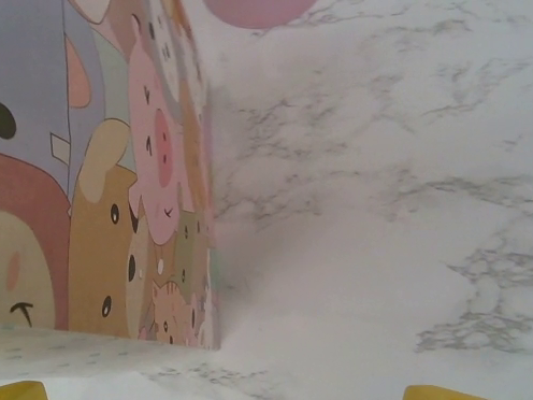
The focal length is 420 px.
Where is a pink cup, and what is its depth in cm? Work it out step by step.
Position in the image: (249, 4)
Opposite edges: (206, 4), (312, 4)
Apparent size = 312 − 206 = 106 px
Actual size ≈ 8.6 cm
Depth = focal length × actual size / apparent size = 420 × 8.6 / 106 = 34.1 cm
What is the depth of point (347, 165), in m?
0.295
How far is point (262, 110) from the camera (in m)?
0.317
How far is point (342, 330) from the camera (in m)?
0.266
